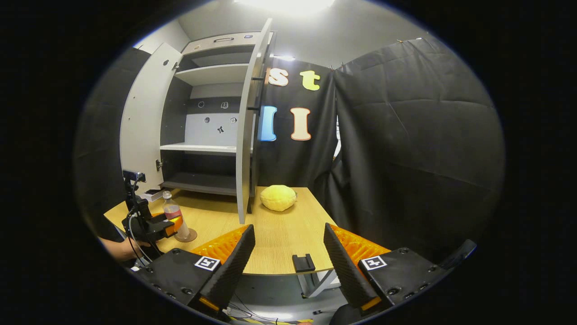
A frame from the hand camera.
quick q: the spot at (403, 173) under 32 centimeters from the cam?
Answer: No
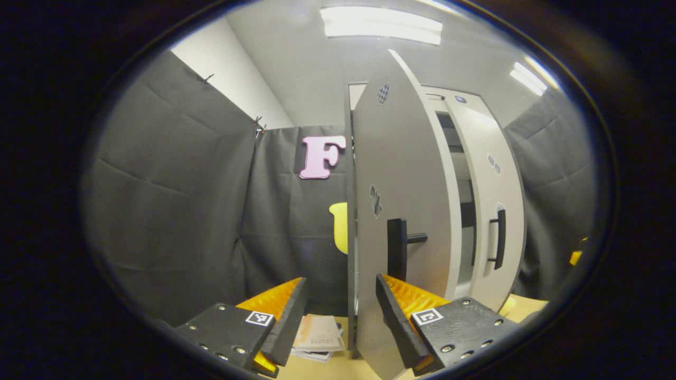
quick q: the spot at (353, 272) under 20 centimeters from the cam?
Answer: No
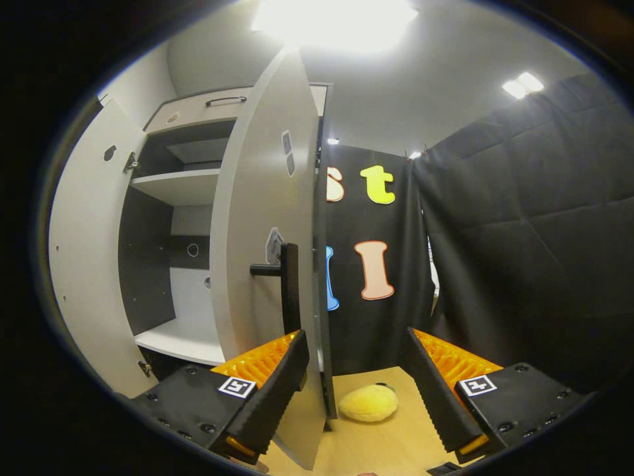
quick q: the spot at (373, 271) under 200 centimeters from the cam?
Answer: Yes
